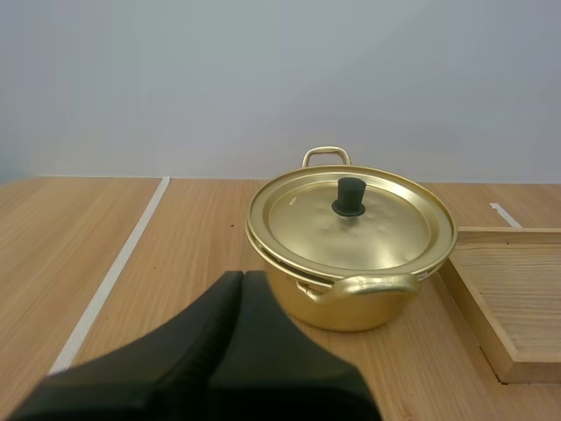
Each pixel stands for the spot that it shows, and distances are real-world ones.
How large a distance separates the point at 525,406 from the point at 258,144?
1.255ft

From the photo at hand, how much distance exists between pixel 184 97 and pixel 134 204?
150 mm

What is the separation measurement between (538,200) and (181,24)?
1.691 ft

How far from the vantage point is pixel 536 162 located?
1.600 ft

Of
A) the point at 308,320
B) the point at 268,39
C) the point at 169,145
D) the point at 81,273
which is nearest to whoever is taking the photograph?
the point at 308,320

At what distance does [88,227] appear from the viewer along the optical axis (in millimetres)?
385

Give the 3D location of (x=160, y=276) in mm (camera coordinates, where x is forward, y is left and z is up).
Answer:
(322, 119, -64)

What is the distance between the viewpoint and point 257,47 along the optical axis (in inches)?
15.81

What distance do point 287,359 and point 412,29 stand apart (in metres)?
0.43

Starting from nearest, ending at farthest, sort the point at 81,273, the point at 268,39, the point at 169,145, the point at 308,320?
the point at 308,320 → the point at 81,273 → the point at 268,39 → the point at 169,145

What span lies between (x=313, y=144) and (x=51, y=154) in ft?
1.20

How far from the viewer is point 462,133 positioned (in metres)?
0.46

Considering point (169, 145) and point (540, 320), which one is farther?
point (169, 145)

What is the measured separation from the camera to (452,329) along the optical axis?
0.28 m

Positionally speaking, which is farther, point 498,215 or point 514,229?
point 498,215

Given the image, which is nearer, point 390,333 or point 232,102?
point 390,333

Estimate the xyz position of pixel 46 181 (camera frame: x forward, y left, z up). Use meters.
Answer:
(0.475, 0.338, 0.040)

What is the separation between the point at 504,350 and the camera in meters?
0.24

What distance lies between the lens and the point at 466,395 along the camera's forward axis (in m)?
0.23

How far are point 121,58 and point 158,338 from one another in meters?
0.43

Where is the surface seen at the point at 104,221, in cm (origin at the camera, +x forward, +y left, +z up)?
(39.7, 21.3, -1.4)

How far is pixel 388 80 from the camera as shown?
423 mm

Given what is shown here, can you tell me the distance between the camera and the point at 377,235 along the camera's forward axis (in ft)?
0.85
